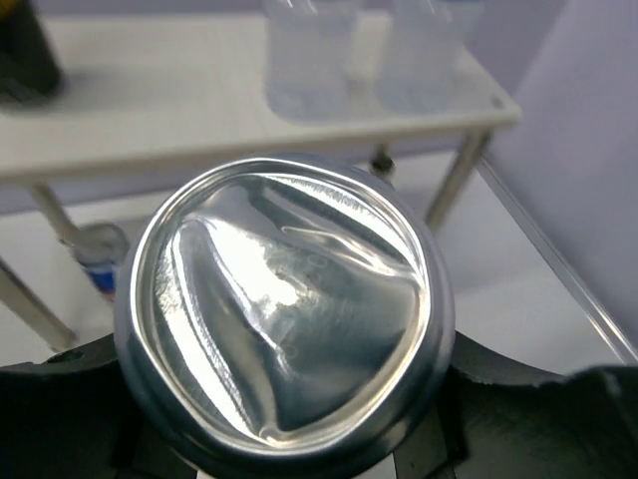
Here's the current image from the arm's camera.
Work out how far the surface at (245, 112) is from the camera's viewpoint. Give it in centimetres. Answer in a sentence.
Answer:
The distance from the camera to the surface at (245, 112) comes out to 29 cm.
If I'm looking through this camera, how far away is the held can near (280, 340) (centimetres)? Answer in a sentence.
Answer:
The range from the camera to the held can near (280, 340) is 7 cm.
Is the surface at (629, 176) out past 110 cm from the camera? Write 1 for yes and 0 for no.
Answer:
0
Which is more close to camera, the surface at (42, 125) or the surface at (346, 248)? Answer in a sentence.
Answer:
Of the surface at (346, 248) and the surface at (42, 125), the one nearer the lens is the surface at (346, 248).
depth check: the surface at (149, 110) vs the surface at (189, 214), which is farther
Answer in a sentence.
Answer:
Comparing the surface at (149, 110) with the surface at (189, 214), the object at greater depth is the surface at (149, 110).
